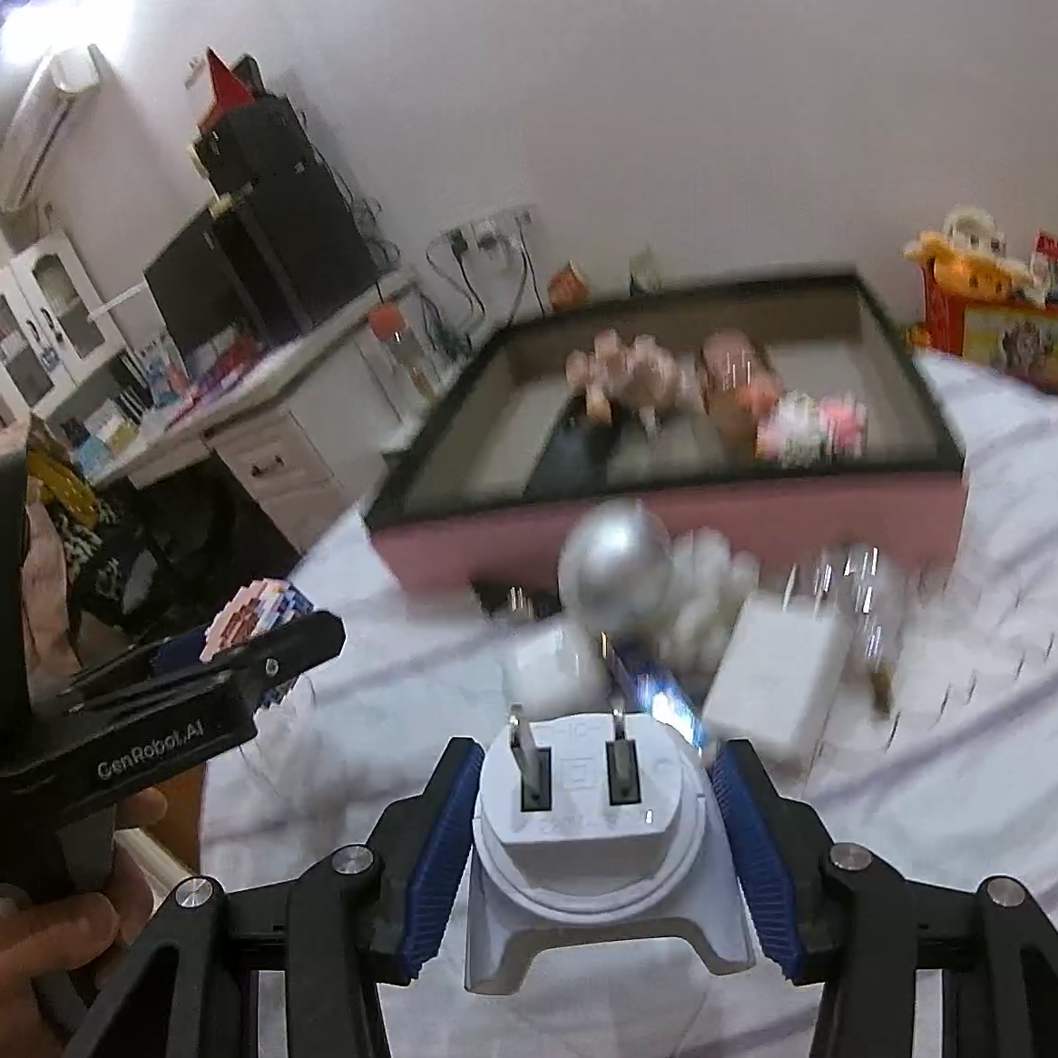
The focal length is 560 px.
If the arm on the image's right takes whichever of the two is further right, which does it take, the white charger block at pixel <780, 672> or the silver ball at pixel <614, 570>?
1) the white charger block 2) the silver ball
1

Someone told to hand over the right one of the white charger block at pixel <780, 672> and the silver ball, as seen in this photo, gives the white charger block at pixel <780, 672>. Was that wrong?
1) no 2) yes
1

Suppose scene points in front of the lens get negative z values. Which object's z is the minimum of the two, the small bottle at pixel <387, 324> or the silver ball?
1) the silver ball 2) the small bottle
2

